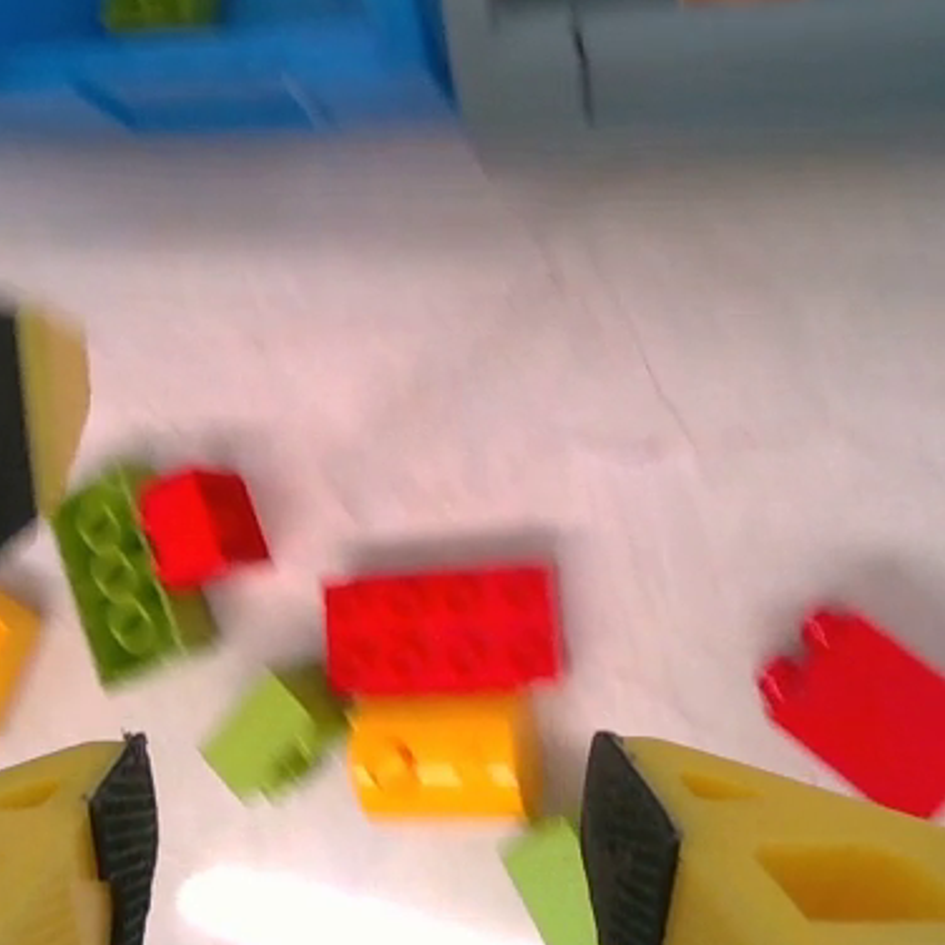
**Is the dark grey plastic bin at (765, 51) closer to the image's right edge than to its left edge?**
yes

**Measured horizontally, which side edge of the photo is a shorter distance from the dark grey plastic bin at (765, 51): right or left?**
right

